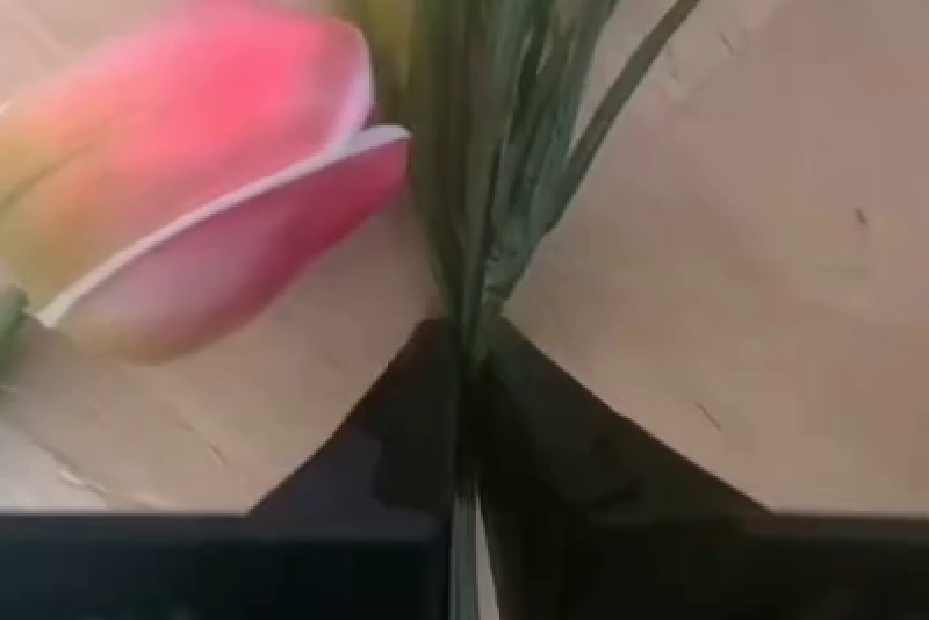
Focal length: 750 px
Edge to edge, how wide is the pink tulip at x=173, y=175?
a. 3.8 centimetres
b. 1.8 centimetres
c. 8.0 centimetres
a
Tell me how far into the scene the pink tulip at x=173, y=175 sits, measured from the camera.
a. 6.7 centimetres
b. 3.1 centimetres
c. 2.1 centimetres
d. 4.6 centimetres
a
